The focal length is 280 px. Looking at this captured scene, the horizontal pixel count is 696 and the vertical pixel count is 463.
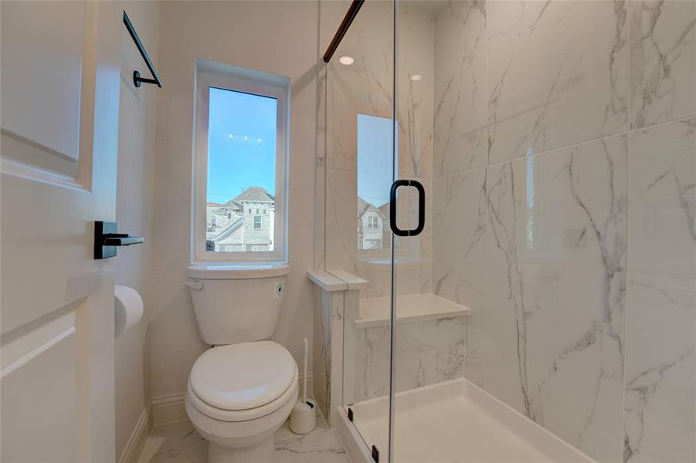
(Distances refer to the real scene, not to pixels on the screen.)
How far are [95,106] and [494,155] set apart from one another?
62.3 inches

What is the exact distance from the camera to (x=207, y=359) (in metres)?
1.15

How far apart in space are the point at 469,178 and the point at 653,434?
1.24 metres

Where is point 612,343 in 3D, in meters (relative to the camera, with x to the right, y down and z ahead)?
(0.96, 0.41, 1.02)

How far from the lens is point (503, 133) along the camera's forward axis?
1.45m

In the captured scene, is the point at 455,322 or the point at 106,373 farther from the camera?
the point at 455,322

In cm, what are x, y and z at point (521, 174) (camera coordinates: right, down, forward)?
(84, -27, 135)

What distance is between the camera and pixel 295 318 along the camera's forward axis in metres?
1.62

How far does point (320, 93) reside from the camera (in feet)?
5.57

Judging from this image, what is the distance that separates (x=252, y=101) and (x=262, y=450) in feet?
5.77

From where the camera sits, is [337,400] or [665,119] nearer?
[665,119]

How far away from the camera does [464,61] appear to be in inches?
65.9

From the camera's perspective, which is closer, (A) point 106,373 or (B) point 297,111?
(A) point 106,373

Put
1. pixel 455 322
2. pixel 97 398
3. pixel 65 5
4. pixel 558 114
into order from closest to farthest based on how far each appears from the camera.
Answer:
1. pixel 65 5
2. pixel 97 398
3. pixel 558 114
4. pixel 455 322

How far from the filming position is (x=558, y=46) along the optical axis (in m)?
1.22

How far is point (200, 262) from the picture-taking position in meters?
1.55

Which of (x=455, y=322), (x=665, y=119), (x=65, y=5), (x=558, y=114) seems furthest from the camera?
(x=455, y=322)

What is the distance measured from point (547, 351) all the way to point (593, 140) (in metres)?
0.89

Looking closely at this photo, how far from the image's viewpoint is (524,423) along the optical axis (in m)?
1.29

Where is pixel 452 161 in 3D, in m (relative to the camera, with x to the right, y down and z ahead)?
(0.64, -0.43, 1.73)

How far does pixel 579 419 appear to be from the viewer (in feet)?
3.65

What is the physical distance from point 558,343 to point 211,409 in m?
1.37

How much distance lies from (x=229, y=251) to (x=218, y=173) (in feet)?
1.52
